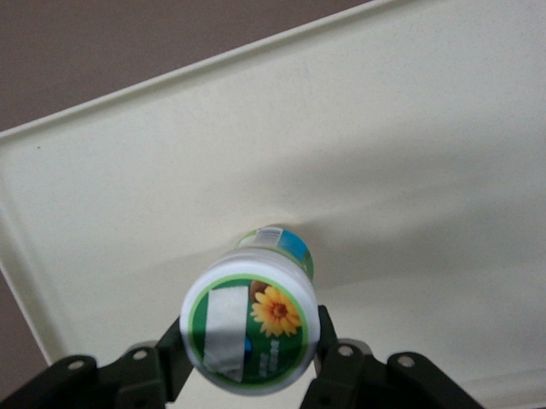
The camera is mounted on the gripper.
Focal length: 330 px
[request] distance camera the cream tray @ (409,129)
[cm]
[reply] 19.4
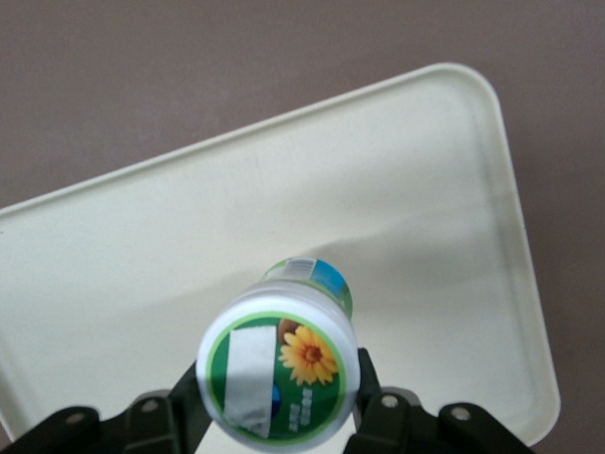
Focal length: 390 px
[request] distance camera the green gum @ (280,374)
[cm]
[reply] 12.3
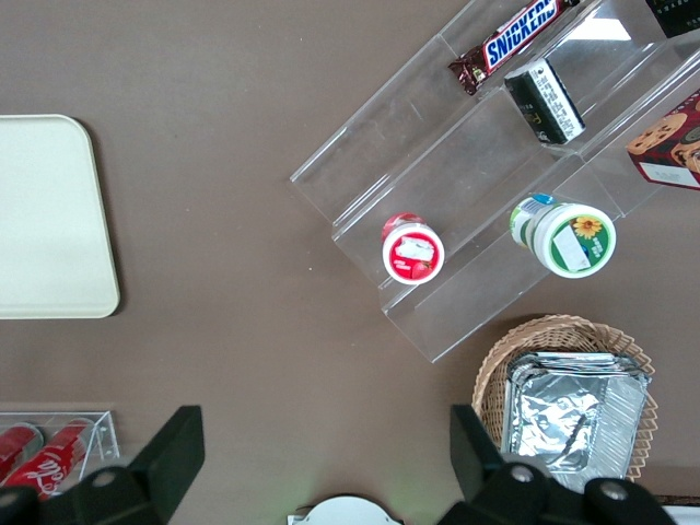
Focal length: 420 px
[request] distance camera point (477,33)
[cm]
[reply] 47.5
